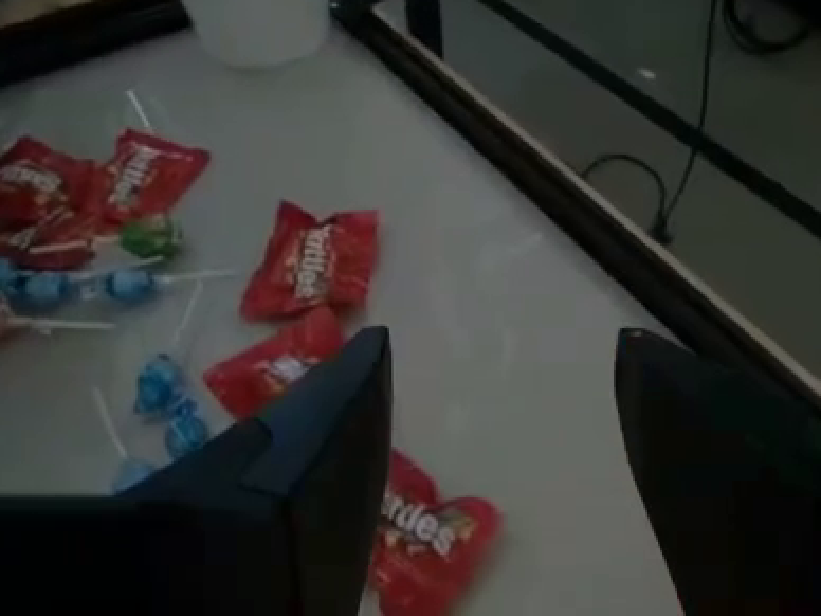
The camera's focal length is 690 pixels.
- sideways alignment to the red packet seen at column 316, row 269: 9 centimeters to the left
- the small red-wrapped candy seen at column 436, row 532 target offset from the fingertips: 1 centimeter to the left / 16 centimeters down / 13 centimeters forward
- the red packet seen at column 316, row 269 forward separation from the jaw tips along the tool axis: 27 centimeters
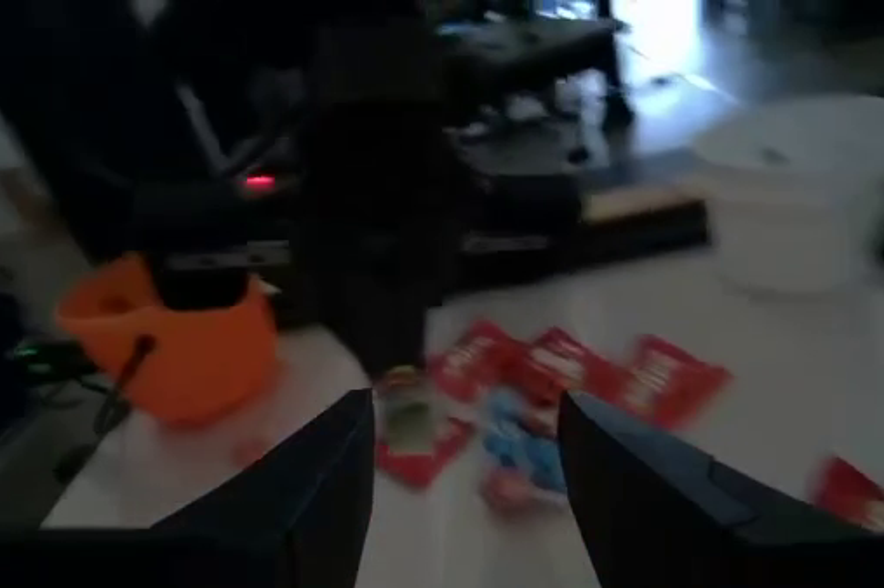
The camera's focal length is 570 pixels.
- sideways alignment to the small orange bucket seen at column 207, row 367: 20 centimeters to the left
- the red packet seen at column 416, row 468 target offset from the fingertips: 1 centimeter to the left / 19 centimeters down / 24 centimeters forward
- the small orange bucket forward separation from the jaw tips along the tool axis: 36 centimeters
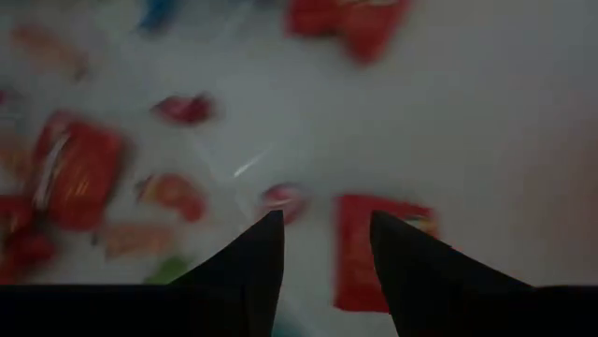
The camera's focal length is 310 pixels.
- sideways alignment to the red packet seen at column 78, row 151: 17 centimeters to the left
- the red packet seen at column 78, row 151 forward separation from the jaw tips along the tool axis: 11 centimeters
